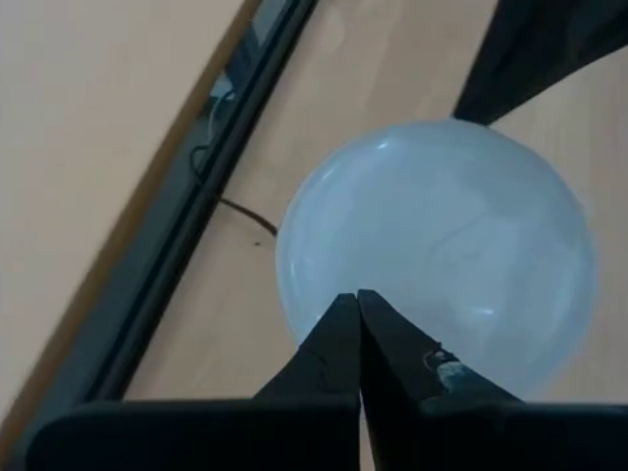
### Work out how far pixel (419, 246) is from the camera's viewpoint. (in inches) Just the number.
4.9

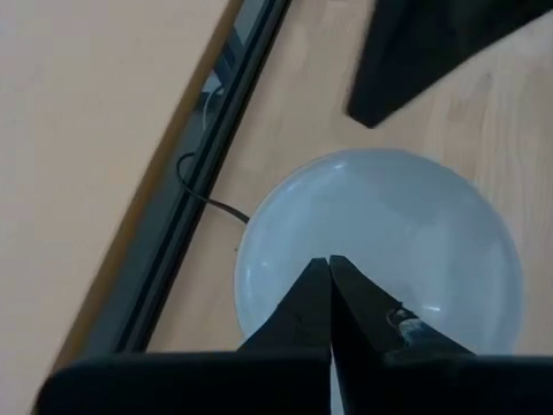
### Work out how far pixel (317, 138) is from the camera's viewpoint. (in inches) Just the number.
12.8

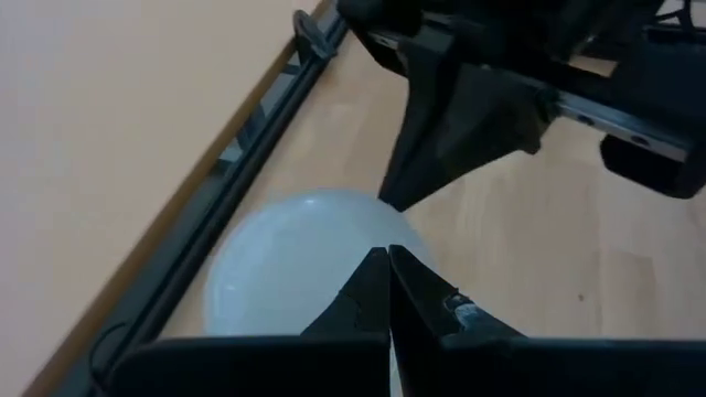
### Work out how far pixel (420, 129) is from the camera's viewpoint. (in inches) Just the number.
6.9

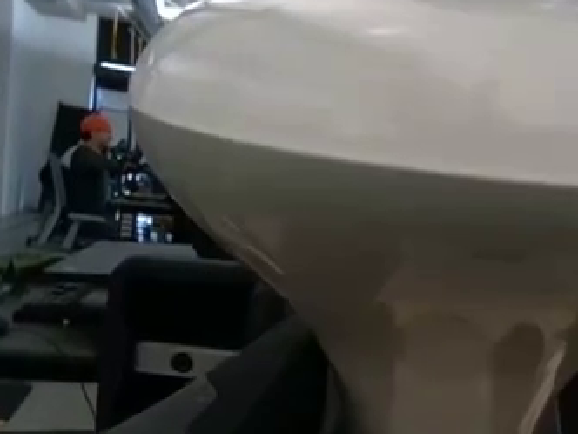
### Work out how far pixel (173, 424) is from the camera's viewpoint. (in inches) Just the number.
2.5

